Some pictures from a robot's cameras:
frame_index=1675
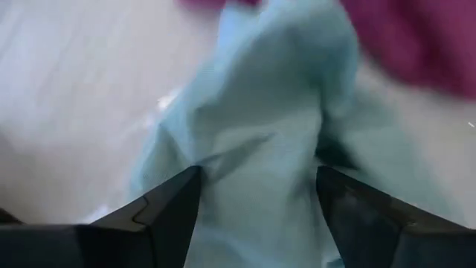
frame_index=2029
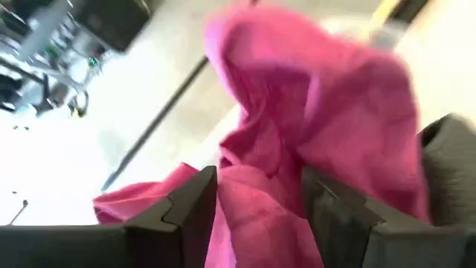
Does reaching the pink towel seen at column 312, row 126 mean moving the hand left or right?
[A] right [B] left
A
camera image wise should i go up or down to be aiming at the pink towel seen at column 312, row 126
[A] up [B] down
A
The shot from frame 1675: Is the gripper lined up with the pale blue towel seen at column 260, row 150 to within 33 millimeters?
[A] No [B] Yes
B
